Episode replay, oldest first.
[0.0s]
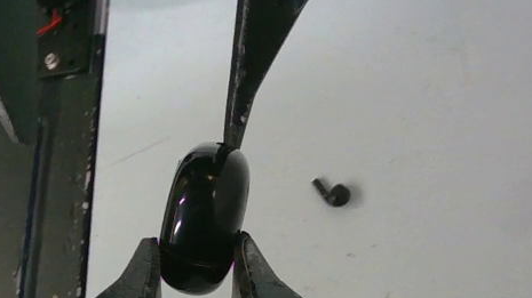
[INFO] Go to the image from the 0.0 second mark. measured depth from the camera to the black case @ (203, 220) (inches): 5.2
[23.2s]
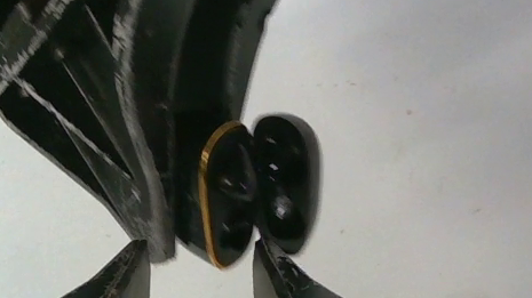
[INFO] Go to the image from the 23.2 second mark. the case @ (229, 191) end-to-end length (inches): 1.8
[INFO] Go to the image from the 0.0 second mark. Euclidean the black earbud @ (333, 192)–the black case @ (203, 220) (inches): 9.8
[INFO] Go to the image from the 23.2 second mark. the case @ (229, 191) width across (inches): 1.0
